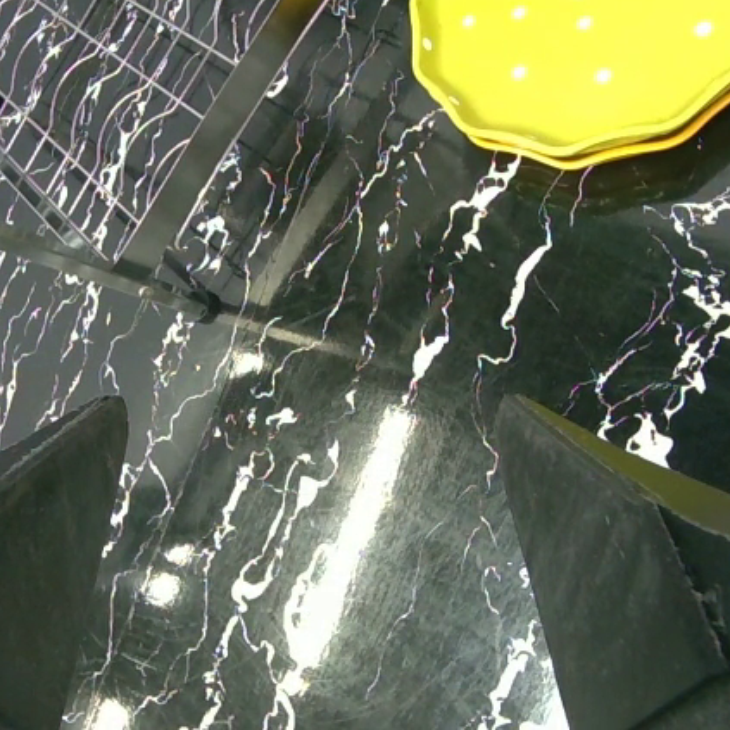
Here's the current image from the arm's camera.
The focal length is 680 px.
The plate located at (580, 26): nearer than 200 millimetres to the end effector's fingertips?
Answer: no
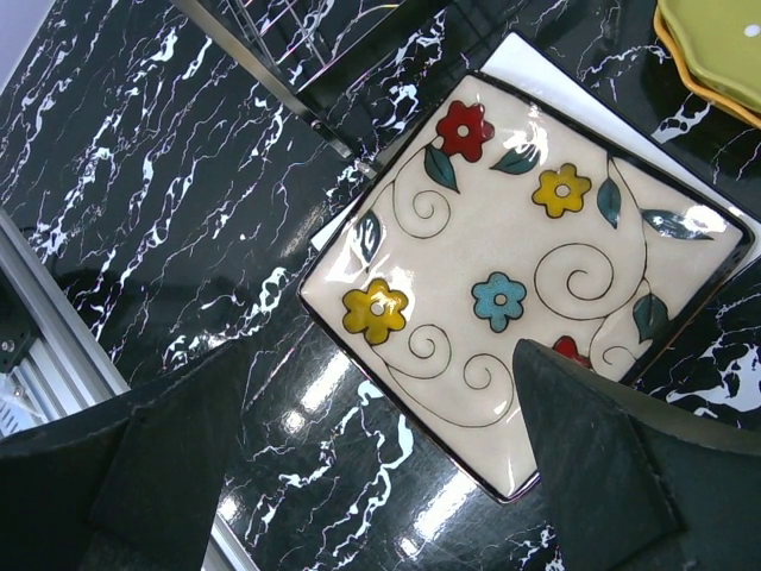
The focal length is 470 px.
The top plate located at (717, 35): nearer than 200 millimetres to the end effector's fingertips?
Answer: no
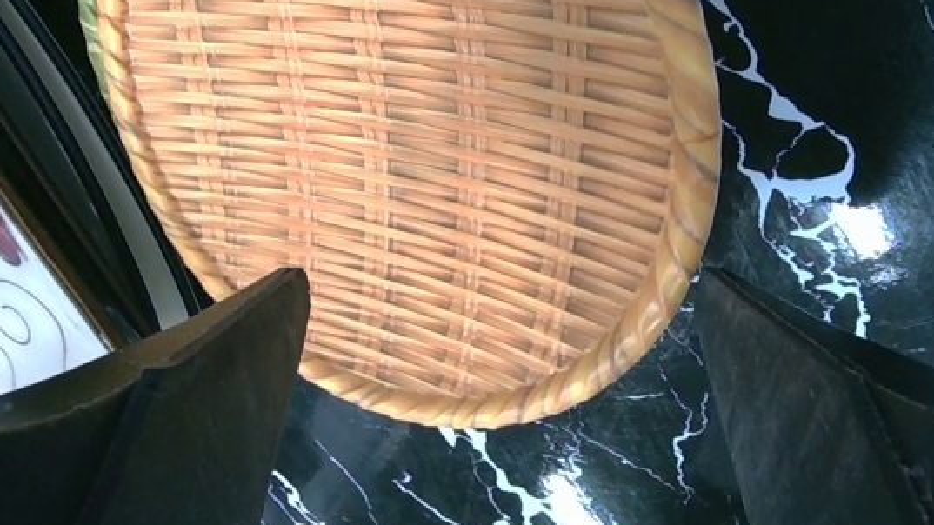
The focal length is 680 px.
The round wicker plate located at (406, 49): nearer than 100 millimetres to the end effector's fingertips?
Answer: yes
